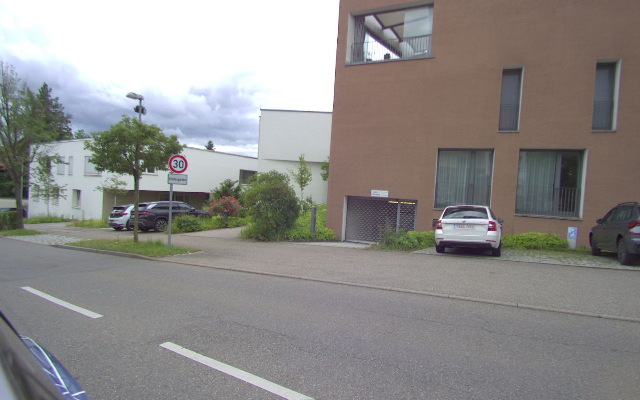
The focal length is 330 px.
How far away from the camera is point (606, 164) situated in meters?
12.2

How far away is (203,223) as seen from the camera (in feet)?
59.8

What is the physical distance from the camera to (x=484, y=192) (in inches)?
558

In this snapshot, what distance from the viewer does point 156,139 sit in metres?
11.3

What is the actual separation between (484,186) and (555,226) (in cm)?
292

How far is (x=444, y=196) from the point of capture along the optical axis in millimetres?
14777

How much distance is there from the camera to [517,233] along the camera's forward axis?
42.3 ft

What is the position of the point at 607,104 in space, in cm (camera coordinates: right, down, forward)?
(1102, -346, 1252)

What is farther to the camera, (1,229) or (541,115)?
(1,229)

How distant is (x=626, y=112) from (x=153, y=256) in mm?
16838

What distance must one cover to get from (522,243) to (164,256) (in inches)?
493

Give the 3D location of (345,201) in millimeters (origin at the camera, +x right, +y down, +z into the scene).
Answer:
(1462, 103, 16230)

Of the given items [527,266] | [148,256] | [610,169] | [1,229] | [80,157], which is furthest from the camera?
[80,157]

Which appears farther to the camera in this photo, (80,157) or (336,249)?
(80,157)

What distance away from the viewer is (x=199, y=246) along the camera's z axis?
489 inches

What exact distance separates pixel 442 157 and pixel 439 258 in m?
7.19

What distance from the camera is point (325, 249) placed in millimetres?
10937

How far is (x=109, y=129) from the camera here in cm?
1115

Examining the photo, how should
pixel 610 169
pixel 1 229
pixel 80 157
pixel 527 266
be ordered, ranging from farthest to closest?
pixel 80 157
pixel 1 229
pixel 610 169
pixel 527 266

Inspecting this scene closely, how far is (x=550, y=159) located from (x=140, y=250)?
50.9 ft

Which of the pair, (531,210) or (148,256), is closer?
(148,256)

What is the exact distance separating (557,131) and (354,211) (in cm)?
918

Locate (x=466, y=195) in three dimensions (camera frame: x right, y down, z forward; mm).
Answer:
(6630, -160, 14550)
